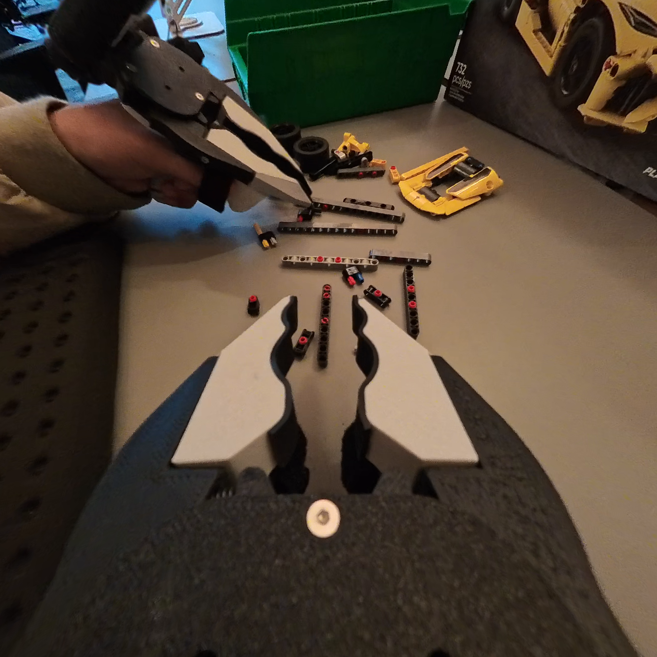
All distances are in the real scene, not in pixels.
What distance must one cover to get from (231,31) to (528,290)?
1.878 feet

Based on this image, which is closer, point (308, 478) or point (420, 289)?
point (308, 478)

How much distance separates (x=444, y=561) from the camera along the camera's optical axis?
44mm

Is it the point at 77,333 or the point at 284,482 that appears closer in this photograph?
the point at 284,482

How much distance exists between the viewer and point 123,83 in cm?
17.7

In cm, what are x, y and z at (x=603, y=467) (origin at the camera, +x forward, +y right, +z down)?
(15.9, 15.9, 8.0)

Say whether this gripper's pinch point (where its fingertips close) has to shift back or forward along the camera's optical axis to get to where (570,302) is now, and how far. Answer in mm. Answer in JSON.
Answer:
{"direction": "forward", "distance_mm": 69}

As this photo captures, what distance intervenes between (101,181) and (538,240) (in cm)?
38.7

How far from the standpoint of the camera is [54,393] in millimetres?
177

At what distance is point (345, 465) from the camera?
0.17 metres

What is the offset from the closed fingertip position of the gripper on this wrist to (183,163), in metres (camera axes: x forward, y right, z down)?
(0.066, -0.114, -0.115)

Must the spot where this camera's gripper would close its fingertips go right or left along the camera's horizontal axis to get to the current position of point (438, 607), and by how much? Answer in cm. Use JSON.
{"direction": "right", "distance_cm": 1.7}

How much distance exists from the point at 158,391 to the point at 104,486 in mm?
156

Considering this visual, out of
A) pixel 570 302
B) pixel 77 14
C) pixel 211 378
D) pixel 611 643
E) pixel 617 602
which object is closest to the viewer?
pixel 611 643

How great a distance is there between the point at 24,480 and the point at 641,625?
31.3cm

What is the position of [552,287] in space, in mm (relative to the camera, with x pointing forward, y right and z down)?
(230, 187, -34)

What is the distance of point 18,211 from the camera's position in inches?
8.61

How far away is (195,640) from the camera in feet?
0.12

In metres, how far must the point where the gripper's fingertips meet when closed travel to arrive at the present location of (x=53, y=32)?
0.23

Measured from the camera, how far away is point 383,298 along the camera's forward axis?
0.23m

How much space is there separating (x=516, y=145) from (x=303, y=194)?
29.4 centimetres

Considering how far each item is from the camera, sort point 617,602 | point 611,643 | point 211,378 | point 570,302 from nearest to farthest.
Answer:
1. point 611,643
2. point 211,378
3. point 617,602
4. point 570,302

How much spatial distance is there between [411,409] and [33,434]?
0.718 ft

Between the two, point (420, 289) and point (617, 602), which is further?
point (420, 289)

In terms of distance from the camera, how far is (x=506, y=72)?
0.34 meters

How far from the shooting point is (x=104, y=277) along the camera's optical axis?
23.7cm

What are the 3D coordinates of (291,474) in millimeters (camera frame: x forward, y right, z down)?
(164, -22, 87)
